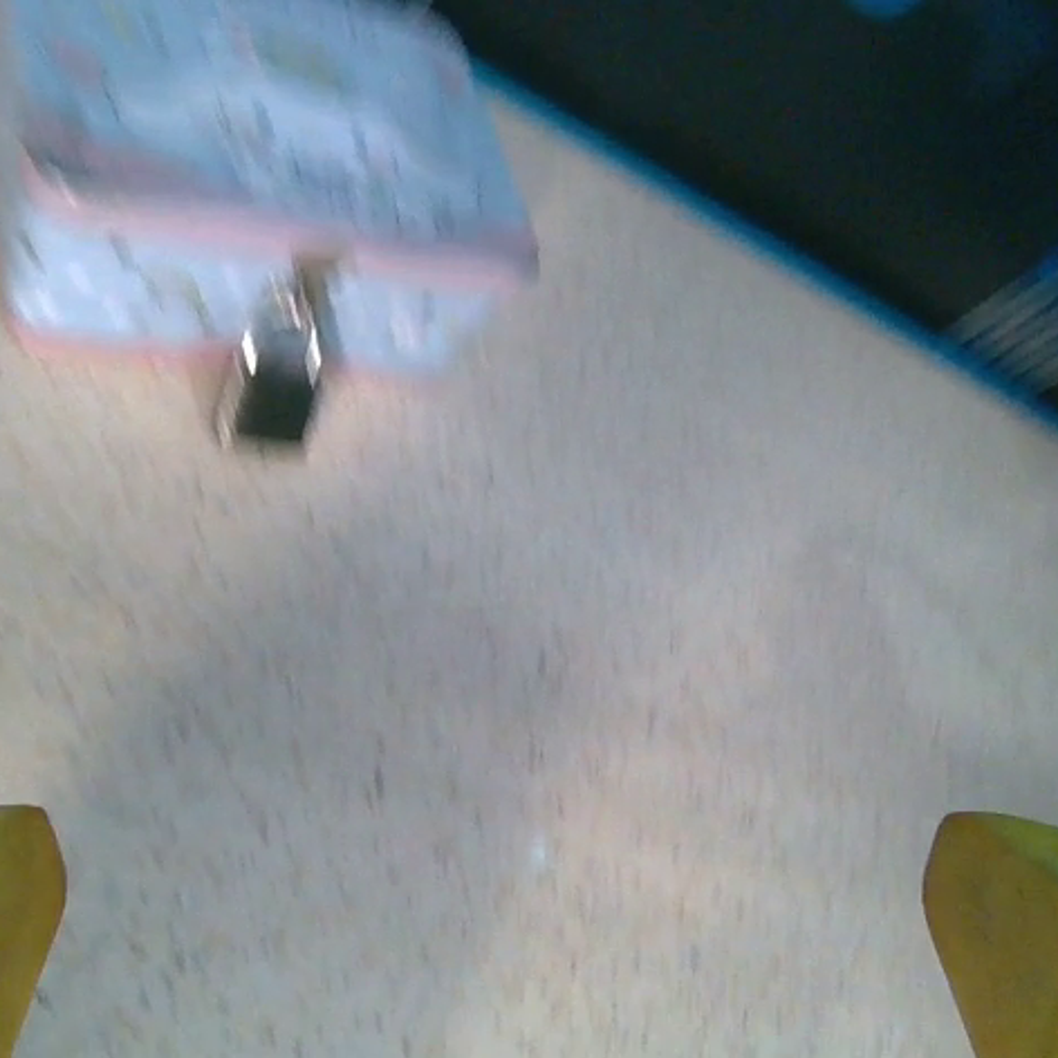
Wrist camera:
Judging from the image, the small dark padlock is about 64 mm long.
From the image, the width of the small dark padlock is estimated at 29 mm.
